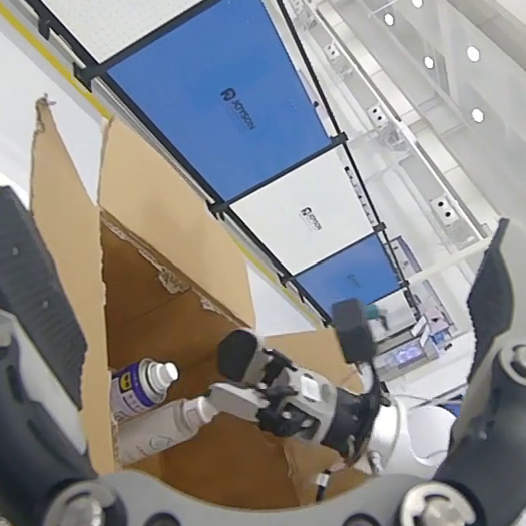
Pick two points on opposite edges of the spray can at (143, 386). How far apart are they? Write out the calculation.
Real span ≈ 4.5 cm
Opposite edges: (134, 363), (151, 407)
Apparent span = √((151 - 134)² + (407 - 363)²) = 47 px
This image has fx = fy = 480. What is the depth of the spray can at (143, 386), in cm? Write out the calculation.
Distance = focal length × real span / apparent span = 480 × 4.5 / 47 = 46.0 cm
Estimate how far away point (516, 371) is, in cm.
7.7
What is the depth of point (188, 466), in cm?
54.7
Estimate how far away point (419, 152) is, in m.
6.930
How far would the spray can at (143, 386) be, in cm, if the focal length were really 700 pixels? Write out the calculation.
Distance = focal length × real span / apparent span = 700 × 4.5 / 47 = 67.0 cm
